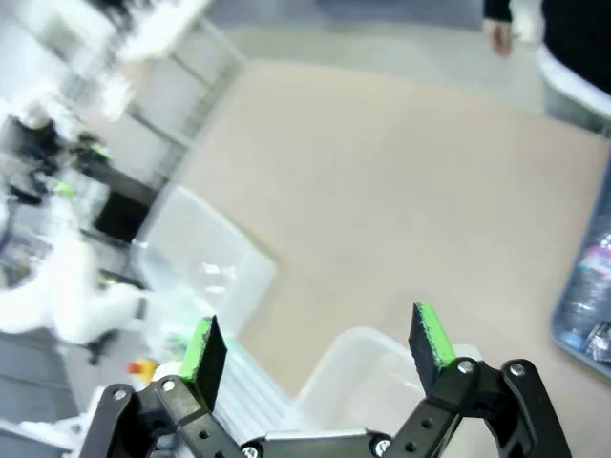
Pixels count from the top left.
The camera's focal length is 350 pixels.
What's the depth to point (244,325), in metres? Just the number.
0.626
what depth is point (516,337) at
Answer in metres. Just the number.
0.365
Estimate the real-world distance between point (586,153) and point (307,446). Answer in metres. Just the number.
0.534
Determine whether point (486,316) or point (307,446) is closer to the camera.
point (307,446)
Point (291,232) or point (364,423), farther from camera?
point (291,232)
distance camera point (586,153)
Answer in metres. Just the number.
0.374
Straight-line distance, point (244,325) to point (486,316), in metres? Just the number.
0.420
